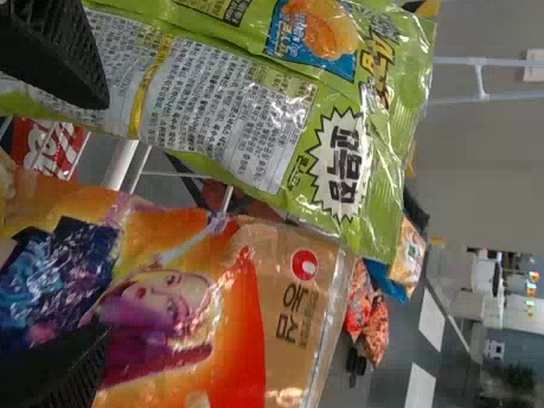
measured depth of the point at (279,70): 20 cm
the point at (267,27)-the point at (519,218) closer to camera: the point at (267,27)
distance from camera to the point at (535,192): 147 cm
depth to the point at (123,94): 20 cm
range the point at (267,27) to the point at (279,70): 2 cm
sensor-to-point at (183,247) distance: 21 cm
